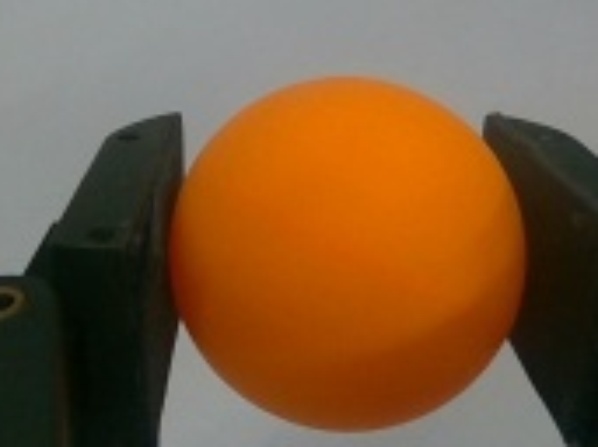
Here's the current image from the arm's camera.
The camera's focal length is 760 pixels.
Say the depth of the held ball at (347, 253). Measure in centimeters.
8.1 cm
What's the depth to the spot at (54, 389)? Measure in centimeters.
6.2 cm
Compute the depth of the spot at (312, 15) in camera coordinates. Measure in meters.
0.286 m
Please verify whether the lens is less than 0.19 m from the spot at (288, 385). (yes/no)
yes
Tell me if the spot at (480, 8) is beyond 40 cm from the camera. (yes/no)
no
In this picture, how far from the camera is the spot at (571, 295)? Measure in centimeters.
8.4 cm
